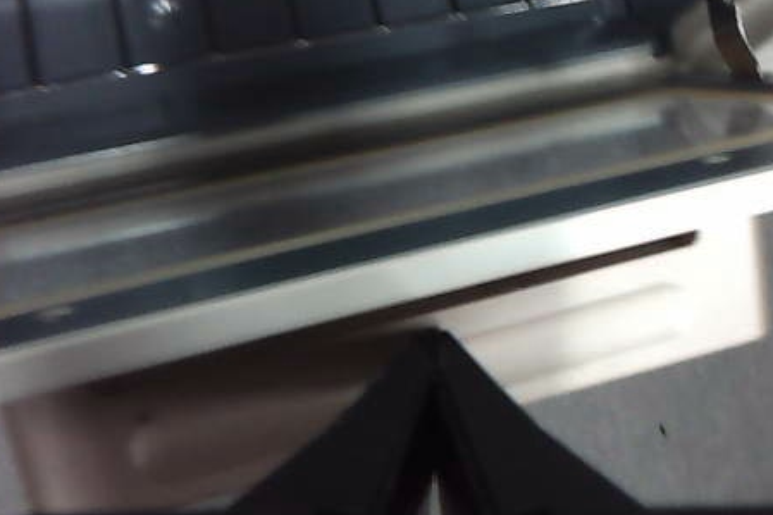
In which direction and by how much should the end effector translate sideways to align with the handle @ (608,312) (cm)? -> right: 3.5 centimeters
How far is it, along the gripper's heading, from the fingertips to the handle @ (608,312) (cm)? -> 3.4 centimeters
